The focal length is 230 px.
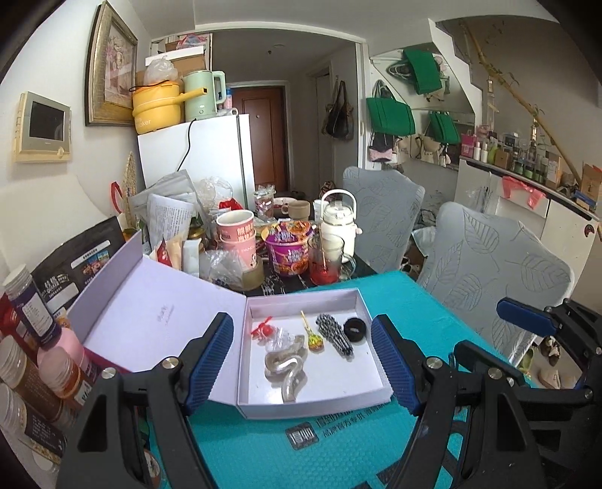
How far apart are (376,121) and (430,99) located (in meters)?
1.004

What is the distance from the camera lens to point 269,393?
1.037 feet

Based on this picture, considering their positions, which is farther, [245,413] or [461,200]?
[461,200]

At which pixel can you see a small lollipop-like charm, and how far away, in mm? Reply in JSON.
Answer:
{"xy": [315, 342], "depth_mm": 380}

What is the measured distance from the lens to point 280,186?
402.7cm

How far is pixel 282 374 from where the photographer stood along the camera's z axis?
34.5 cm

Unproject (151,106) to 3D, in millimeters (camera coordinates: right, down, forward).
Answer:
(-596, -597, 642)

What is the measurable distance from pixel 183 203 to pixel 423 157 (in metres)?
2.374

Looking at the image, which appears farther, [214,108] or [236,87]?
[236,87]

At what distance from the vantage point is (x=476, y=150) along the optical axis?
116.5 centimetres

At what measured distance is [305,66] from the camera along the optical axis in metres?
2.376

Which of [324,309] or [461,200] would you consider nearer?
[324,309]

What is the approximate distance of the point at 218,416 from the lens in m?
0.275

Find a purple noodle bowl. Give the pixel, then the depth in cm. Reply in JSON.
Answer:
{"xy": [287, 248], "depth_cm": 55.5}

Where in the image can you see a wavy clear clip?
[287,367]

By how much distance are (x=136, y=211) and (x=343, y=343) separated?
24.29 inches

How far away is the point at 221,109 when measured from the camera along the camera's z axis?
3.067 ft

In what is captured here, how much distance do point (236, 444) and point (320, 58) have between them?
3212 mm

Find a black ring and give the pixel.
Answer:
(354, 330)

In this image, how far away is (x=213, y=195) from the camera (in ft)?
2.297

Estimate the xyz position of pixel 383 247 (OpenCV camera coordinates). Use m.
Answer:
(0.311, -0.028, 0.825)

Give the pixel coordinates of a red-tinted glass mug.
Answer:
(327,261)

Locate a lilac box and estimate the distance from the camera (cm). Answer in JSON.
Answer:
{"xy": [372, 393], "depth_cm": 26.4}
